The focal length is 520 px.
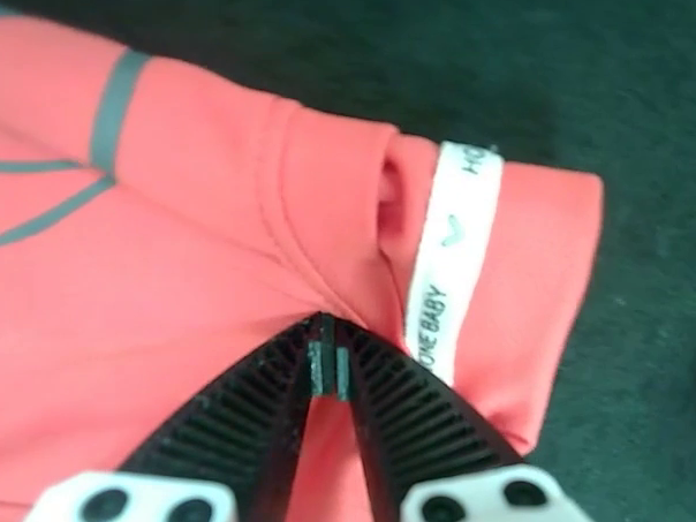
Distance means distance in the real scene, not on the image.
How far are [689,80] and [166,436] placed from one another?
0.386ft

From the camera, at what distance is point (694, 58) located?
0.10m

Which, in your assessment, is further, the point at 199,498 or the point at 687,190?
the point at 687,190

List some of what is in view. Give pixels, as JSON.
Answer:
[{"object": "white neck label", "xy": [447, 255]}]

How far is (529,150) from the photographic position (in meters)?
0.11

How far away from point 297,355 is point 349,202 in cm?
3.4

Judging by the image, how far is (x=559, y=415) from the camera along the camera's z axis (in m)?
0.14

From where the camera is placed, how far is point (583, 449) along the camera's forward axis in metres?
0.14

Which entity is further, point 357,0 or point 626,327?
point 626,327

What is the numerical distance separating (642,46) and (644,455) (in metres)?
0.11

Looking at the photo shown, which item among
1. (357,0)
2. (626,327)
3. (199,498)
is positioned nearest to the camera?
(199,498)

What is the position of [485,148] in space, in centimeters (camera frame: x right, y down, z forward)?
(2.8, -2.3, 10.7)

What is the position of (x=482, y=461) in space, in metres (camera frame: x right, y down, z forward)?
(0.022, 0.033, 0.087)

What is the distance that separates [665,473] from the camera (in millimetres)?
145

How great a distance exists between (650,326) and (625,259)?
2.0 centimetres

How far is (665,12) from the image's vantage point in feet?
0.32

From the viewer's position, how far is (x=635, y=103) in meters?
0.10

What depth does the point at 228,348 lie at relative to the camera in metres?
0.13
